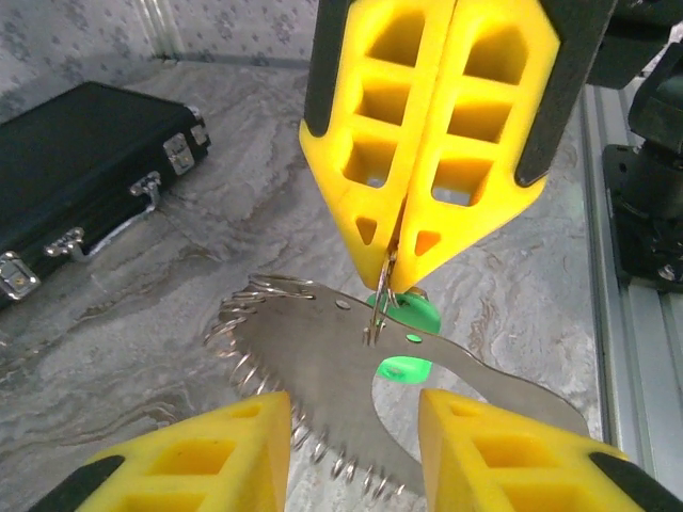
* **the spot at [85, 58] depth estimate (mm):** 661
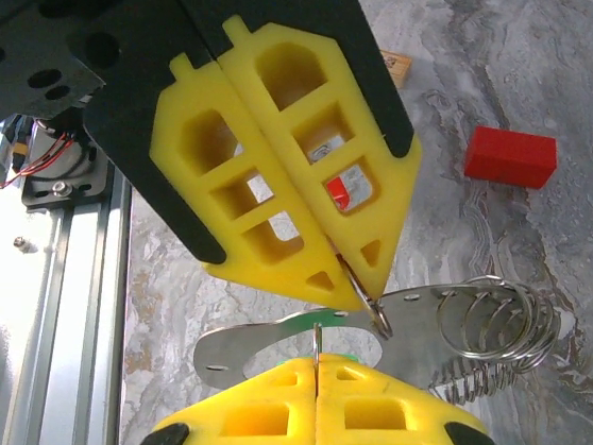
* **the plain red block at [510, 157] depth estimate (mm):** 302
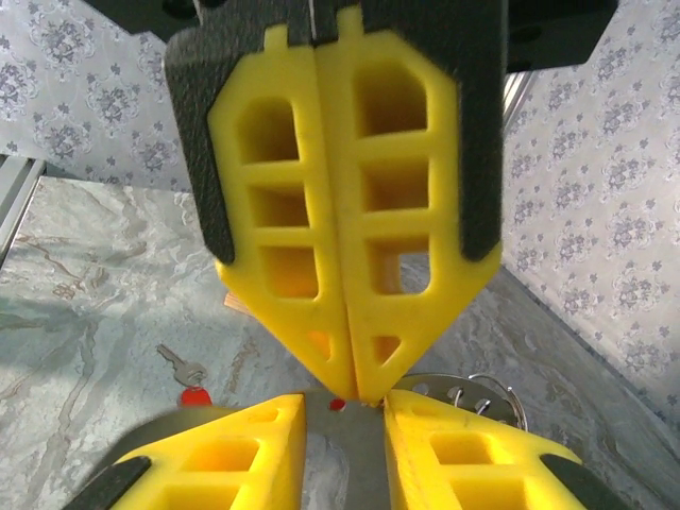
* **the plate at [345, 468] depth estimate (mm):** 324
